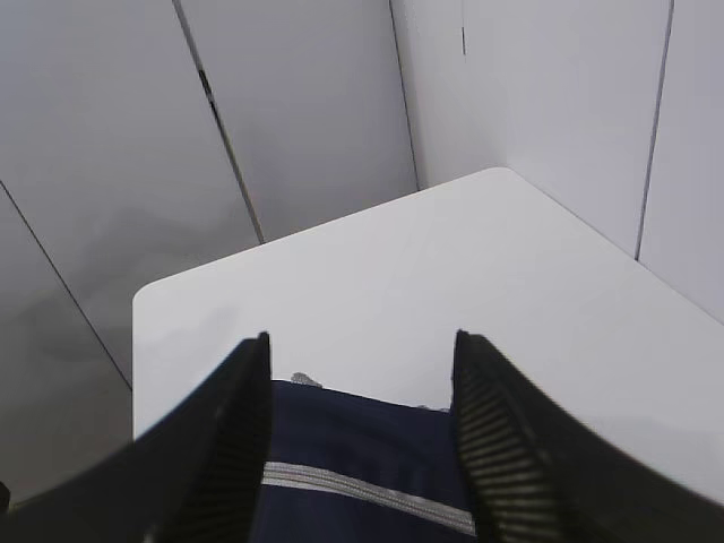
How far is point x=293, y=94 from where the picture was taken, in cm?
Around 112.9 centimeters.
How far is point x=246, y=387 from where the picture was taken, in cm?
Around 9.6 centimeters.
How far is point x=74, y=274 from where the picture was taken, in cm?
Around 113.3 centimeters.
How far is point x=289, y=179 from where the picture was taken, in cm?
Around 122.4 centimeters.
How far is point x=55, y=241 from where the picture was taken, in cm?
Around 108.6 centimeters.
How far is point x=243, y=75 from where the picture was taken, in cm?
Around 107.0 centimeters.
